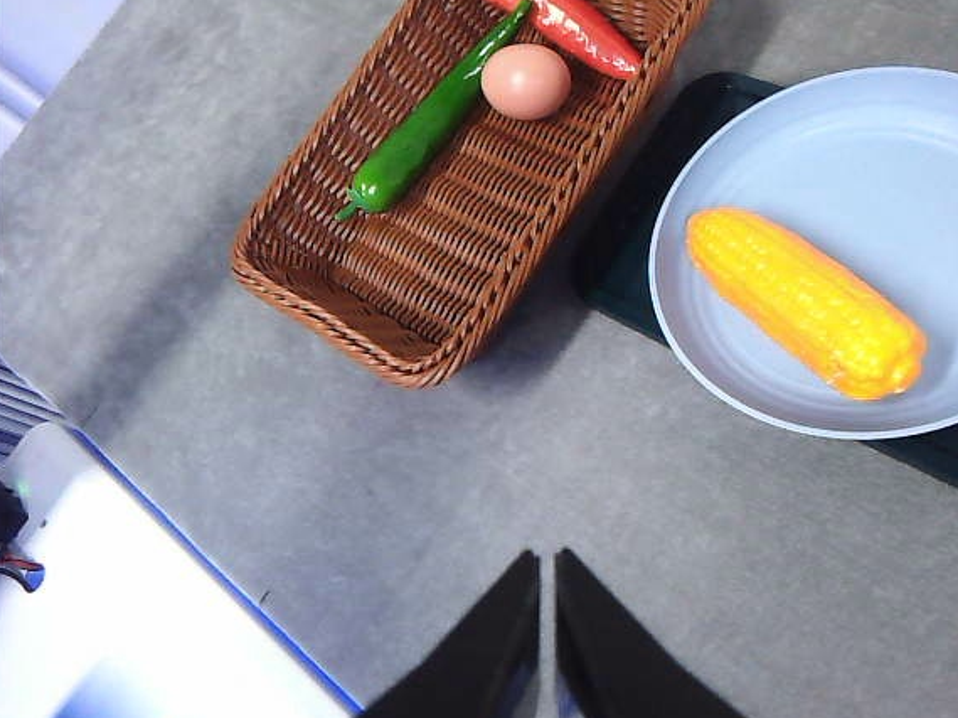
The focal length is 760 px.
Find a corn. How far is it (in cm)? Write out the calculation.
Pixel: (808, 302)
Endpoints: (699, 212), (910, 385)
Size in pixels = √((910 − 699)² + (385 − 212)²) = 273 px
Actual size ≈ 13.2 cm
Depth = focal length × actual size ÷ size in pixels = 760 × 13.2 ÷ 273 = 36.7 cm
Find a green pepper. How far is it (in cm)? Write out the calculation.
Pixel: (413, 145)
Endpoints: (348, 218), (521, 23)
Size in pixels = √((521 − 348)² + (218 − 23)²) = 261 px
Actual size ≈ 16.5 cm
Depth = focal length × actual size ÷ size in pixels = 760 × 16.5 ÷ 261 = 48.0 cm
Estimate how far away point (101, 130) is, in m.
0.689
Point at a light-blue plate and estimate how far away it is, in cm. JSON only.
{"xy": [925, 176], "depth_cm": 38.3}
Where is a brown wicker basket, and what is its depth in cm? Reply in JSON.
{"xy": [408, 285], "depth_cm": 47.7}
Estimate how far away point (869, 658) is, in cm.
32.6
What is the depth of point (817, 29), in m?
0.452
